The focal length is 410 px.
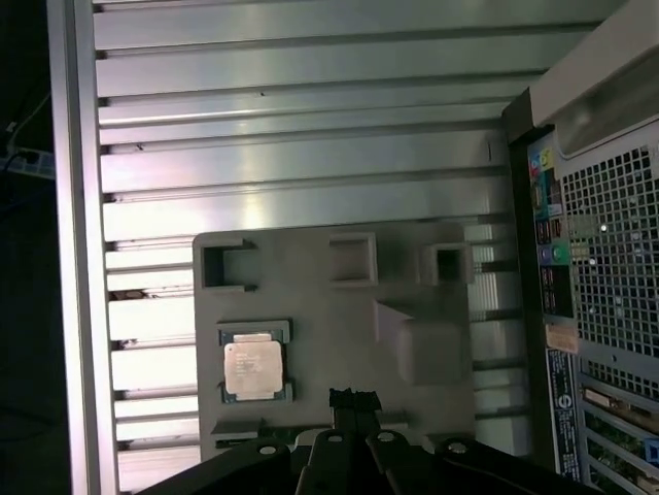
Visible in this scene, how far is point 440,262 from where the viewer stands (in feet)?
1.054

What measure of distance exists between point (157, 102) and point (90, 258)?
0.138m

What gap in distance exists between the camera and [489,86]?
0.340m

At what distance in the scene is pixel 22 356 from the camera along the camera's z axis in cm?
112.1

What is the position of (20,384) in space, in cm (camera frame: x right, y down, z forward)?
(-86.0, 36.6, 111.9)

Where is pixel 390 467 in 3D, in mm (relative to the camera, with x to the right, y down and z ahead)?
(15, 51, 96)

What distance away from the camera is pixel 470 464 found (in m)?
0.100

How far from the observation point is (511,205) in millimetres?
334

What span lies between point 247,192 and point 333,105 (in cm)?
10.1

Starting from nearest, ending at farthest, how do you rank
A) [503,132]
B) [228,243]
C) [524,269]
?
1. [228,243]
2. [524,269]
3. [503,132]

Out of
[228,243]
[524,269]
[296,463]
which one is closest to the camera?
[296,463]

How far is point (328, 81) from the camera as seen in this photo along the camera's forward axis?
0.338 m

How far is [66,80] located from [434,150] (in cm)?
30.8

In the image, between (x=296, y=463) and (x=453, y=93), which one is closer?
(x=296, y=463)

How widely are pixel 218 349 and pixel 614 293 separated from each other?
272 mm

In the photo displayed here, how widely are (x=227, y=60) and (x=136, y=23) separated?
8.2 cm

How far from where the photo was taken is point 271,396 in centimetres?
30.7

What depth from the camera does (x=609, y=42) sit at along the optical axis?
0.679 feet

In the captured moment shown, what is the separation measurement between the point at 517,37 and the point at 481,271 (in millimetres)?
201

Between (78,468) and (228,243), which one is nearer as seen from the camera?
(228,243)

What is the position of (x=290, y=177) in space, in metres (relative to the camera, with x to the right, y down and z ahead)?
(-0.031, -0.061, 0.333)

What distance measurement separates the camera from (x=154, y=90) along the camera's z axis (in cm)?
33.4

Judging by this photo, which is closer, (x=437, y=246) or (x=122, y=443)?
(x=437, y=246)
